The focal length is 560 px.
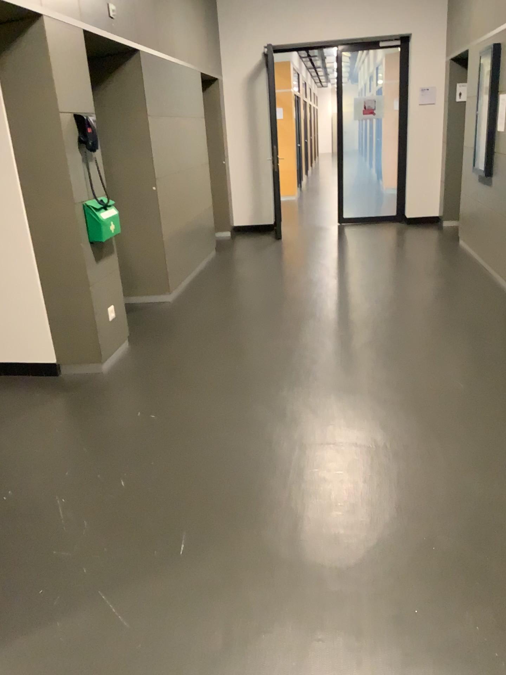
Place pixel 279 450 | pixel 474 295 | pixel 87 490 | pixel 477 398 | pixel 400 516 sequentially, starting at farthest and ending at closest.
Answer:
pixel 474 295 → pixel 477 398 → pixel 279 450 → pixel 87 490 → pixel 400 516

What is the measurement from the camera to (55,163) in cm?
324

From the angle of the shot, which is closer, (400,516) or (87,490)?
(400,516)

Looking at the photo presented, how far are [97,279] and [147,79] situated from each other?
6.59 ft

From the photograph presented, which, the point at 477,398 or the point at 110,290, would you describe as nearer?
the point at 477,398

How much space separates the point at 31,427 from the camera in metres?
3.02

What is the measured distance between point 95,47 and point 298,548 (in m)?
4.12

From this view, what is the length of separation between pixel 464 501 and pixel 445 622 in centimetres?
61

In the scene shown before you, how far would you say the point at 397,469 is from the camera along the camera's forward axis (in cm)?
243

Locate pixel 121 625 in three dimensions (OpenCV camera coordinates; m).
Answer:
(-0.41, 0.92, 1.75)

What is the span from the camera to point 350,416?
2.89 meters

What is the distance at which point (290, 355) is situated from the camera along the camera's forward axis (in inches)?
146

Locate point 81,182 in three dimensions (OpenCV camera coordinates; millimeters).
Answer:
(-1029, -896, 3395)

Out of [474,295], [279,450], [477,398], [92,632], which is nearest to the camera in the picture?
[92,632]

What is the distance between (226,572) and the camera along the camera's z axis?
1.93 m

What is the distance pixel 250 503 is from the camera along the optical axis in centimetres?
229

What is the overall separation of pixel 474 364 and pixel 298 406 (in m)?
1.17

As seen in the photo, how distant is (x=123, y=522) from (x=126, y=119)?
353cm

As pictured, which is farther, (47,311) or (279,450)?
(47,311)

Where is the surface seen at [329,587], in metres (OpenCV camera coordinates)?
(0.25, 0.84, 1.83)

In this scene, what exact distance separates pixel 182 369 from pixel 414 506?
6.04ft

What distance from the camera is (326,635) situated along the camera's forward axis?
5.48 feet

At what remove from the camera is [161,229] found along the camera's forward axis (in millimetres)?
4902
